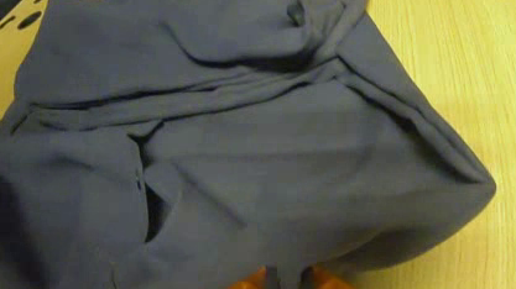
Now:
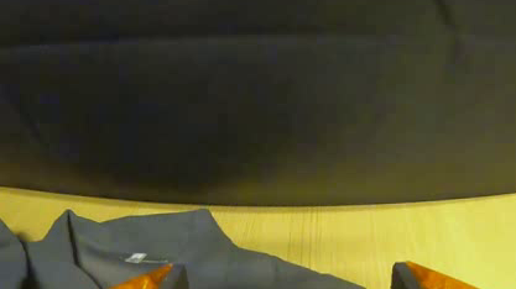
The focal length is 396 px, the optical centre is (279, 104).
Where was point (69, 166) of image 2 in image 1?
out of view
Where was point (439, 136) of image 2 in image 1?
out of view
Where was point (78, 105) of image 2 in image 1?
out of view
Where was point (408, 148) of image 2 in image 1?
out of view
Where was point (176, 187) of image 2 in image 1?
out of view
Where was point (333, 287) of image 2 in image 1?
out of view
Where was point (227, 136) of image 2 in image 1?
out of view
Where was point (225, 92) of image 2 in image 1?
out of view
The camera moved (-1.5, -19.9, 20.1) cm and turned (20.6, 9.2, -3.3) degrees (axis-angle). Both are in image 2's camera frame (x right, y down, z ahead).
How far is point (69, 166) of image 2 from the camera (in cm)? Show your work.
In image 1: out of view, so can't triangulate
Estimated depth ≈ 35.6 cm
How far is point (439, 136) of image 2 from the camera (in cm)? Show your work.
In image 1: out of view, so can't triangulate
Estimated depth ≈ 29.7 cm
